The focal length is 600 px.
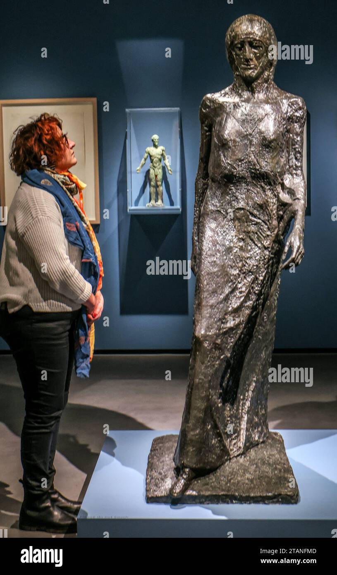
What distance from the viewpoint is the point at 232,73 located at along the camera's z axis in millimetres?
5863

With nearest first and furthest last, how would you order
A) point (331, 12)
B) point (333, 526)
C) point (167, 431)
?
point (333, 526)
point (167, 431)
point (331, 12)

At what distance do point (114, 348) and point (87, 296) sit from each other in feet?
11.7

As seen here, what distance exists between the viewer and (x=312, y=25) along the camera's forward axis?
581 centimetres

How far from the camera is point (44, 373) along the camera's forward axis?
2.72 m

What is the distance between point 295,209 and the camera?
115 inches

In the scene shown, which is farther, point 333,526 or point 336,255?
point 336,255

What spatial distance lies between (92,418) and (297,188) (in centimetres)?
248

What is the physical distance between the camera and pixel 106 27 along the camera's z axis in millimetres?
5875

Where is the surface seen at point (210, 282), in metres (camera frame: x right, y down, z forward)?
(0.20, -0.02, 2.91)

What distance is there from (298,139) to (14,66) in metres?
3.99

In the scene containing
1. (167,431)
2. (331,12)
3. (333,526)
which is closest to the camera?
(333,526)

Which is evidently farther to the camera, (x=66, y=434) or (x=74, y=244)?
(x=66, y=434)

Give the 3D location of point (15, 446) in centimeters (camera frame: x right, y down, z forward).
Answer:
(-102, 106, 403)

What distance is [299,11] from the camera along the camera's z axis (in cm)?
580

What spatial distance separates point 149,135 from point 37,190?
11.4 ft

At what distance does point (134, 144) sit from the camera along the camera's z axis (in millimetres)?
5949

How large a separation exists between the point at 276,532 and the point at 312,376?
9.93ft

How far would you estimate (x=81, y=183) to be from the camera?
118 inches

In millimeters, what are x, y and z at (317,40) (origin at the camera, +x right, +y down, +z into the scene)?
(1441, -2385, 5820)

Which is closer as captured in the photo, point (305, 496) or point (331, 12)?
point (305, 496)

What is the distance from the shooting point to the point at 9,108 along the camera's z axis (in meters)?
6.00

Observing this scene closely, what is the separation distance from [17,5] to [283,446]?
4959mm
